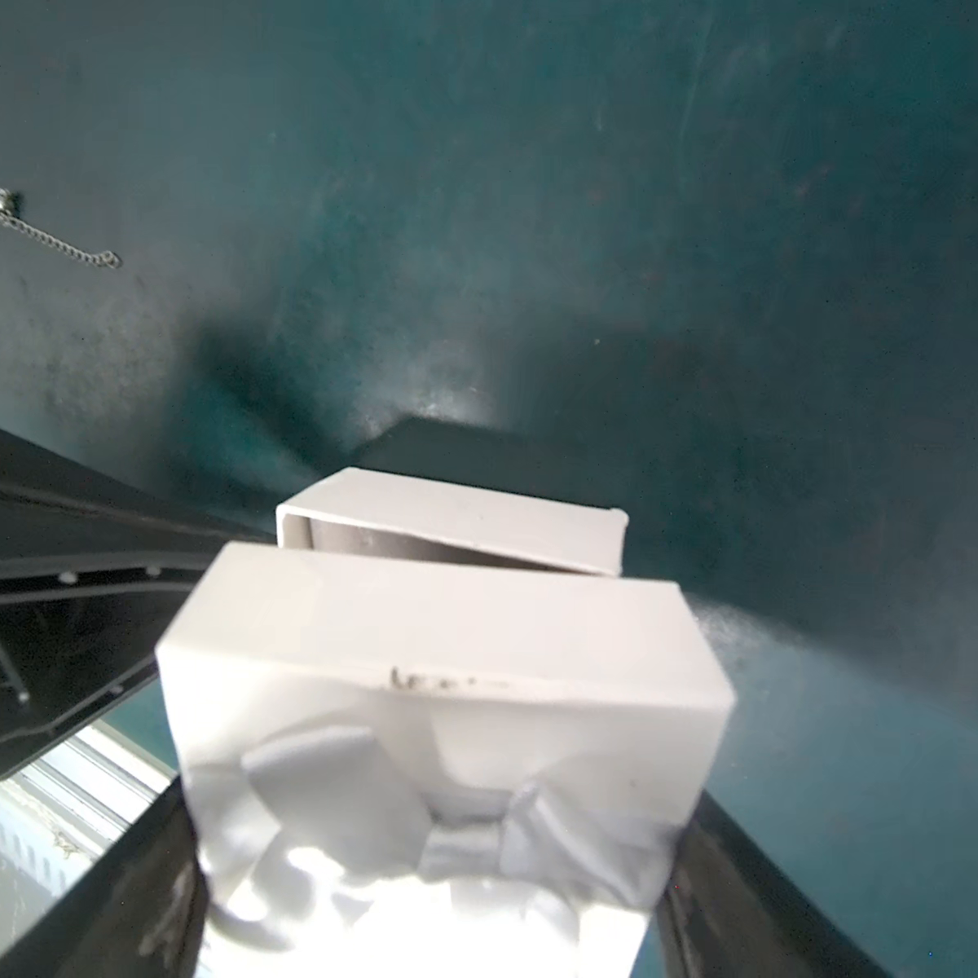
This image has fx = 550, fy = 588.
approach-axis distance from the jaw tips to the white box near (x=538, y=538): 29mm.
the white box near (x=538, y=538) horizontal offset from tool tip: 22mm to the right.
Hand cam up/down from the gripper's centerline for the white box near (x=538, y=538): Up.
